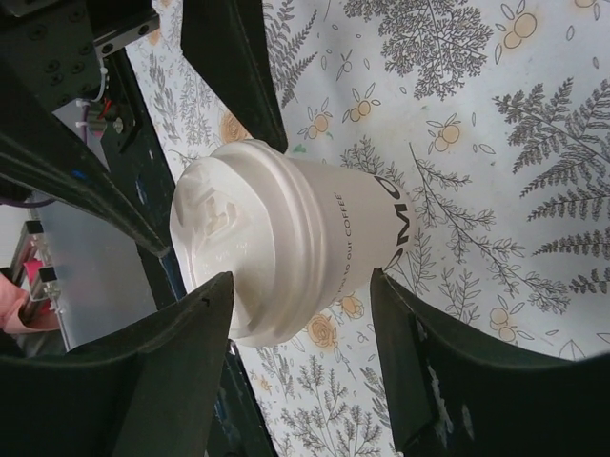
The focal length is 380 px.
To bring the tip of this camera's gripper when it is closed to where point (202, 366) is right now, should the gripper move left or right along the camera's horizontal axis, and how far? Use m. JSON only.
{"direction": "left", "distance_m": 0.028}

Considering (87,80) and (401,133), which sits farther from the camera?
(401,133)

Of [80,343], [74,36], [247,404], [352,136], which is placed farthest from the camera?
[80,343]

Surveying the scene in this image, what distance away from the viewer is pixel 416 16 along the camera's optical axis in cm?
21.6

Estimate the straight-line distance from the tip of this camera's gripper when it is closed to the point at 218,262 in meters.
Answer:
0.039

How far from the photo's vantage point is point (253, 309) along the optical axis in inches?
5.76

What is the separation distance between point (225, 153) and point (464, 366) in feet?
0.403

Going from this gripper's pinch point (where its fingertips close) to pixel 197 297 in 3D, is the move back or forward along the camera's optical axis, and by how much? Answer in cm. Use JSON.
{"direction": "back", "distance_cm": 3.6}

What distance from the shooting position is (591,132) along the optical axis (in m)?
0.170

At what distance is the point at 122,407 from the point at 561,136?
0.676 feet

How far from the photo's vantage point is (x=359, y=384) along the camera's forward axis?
0.902ft

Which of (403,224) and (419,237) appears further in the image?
(419,237)

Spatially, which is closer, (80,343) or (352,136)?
(352,136)

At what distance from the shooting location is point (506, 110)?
19.1 centimetres

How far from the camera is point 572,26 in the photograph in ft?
0.557

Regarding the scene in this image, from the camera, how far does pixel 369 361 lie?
0.874 feet

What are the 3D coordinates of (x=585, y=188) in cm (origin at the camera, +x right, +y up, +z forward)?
(13.1, 2.0, 17.4)

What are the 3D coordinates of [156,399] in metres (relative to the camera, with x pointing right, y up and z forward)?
(-0.030, -0.033, 0.074)

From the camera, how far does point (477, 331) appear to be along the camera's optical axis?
0.089m

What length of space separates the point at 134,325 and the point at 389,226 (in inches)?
5.33

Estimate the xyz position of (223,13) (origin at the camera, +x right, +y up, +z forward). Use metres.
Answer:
(-0.032, 0.087, 0.147)

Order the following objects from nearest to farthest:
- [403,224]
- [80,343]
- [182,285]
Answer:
[403,224] → [182,285] → [80,343]

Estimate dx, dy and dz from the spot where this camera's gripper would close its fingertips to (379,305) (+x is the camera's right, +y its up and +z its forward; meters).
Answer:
(0.028, -0.007, -0.015)

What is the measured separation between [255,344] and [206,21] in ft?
0.452

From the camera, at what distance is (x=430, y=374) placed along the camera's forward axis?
0.080 m

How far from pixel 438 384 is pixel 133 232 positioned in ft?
0.404
